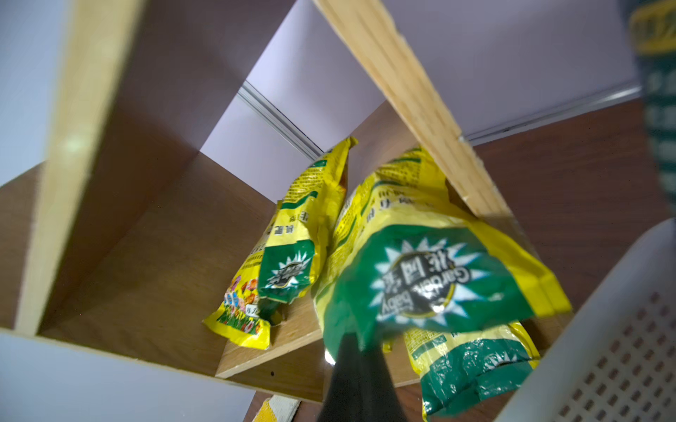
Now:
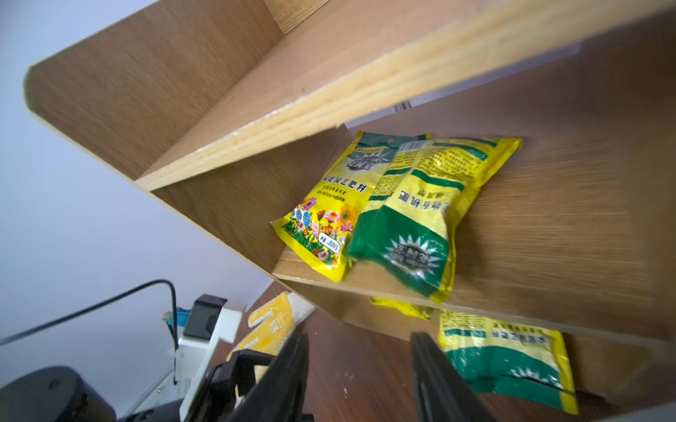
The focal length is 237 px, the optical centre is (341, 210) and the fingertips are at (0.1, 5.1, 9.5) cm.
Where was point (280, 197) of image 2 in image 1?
[210, 289]
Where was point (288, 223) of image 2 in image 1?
[223, 313]
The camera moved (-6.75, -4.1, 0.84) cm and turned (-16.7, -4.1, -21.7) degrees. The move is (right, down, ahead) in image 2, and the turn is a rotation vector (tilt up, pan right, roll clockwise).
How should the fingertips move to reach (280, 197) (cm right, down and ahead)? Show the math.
Same point in image 1: (210, 289)
Lens distortion: small
With the camera's turn undone = (210, 289) rotated by (16.7, 4.1, 21.7) degrees = (228, 170)
Shift in x = 228 − 280 = -52 px
Pixels from centre = 228 − 341 = -113 px
Depth = (focal length × move right − pixels from centre × move ahead) / shift = (237 × (-6.75) − (-113) × 0.84) / (-52) = (-1599.75 − (-94.92)) / (-52) = -1504.83 / (-52) = 28.9 cm
Right of the camera = (x − centre x) × depth / focal length = (280 − 341) × 28.9 / 237 = -7.4 cm
Down from the camera = (y − centre y) × depth / focal length = (197 − 210) × 28.9 / 237 = -1.6 cm
Offset = (right, down, depth) − fingertips = (-7.4, -1.6, 28.9) − (0.1, 5.1, 9.5) = (-7.5, -6.7, 19.4) cm
Between the fingers? no
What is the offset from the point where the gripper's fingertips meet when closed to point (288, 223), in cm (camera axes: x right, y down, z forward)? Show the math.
Same point in image 1: (223, 313)
Lens distortion: small
With the camera's turn undone = (223, 313) rotated by (16.7, 4.1, 21.7) degrees = (234, 195)
Shift in x = 234 − 288 = -54 px
Pixels from centre = 234 − 341 = -107 px
Depth = (focal length × move right − pixels from centre × move ahead) / shift = (237 × (-6.75) − (-107) × 0.84) / (-54) = (-1599.75 − (-89.88)) / (-54) = -1509.87 / (-54) = 28.0 cm
Right of the camera = (x − centre x) × depth / focal length = (288 − 341) × 28.0 / 237 = -6.3 cm
Down from the camera = (y − centre y) × depth / focal length = (223 − 210) × 28.0 / 237 = 1.5 cm
Offset = (right, down, depth) − fingertips = (-6.3, 1.5, 28.0) − (0.1, 5.1, 9.5) = (-6.4, -3.6, 18.5) cm
Between the fingers? no
